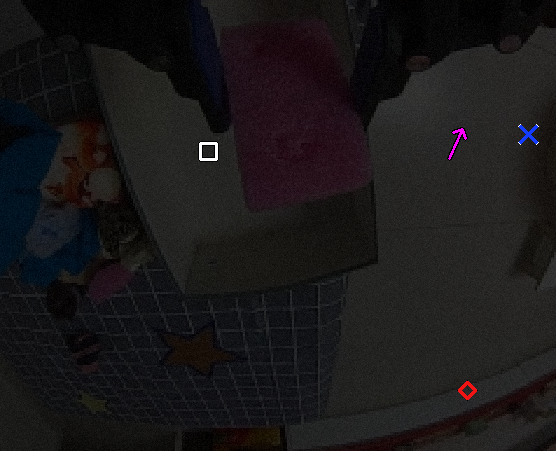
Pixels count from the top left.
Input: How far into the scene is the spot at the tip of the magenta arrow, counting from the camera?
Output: 89.6 cm
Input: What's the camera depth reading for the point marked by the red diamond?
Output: 156.7 cm
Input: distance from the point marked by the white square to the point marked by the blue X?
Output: 120.0 cm
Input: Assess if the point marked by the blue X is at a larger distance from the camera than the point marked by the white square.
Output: yes
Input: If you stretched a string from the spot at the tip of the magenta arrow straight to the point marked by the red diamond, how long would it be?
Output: 163.5 cm
